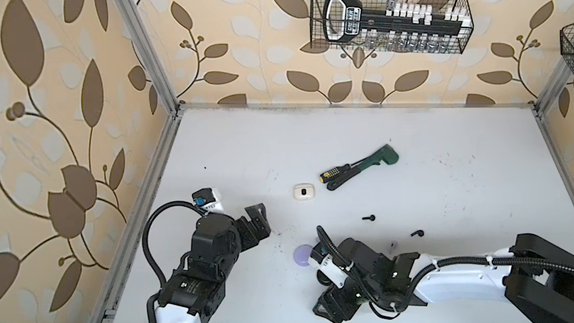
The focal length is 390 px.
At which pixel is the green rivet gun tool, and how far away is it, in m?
(333, 177), 1.032 m
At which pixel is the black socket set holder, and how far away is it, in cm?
(344, 17), 84.8 cm
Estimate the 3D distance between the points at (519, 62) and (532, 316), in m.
0.87
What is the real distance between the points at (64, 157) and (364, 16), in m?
0.69
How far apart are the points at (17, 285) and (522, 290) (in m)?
0.80
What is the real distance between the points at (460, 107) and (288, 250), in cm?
70.9
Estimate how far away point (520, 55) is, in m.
1.12
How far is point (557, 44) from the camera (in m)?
0.89
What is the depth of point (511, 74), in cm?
117.0
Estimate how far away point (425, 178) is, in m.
1.05
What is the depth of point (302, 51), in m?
1.11
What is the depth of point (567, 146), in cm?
116.3
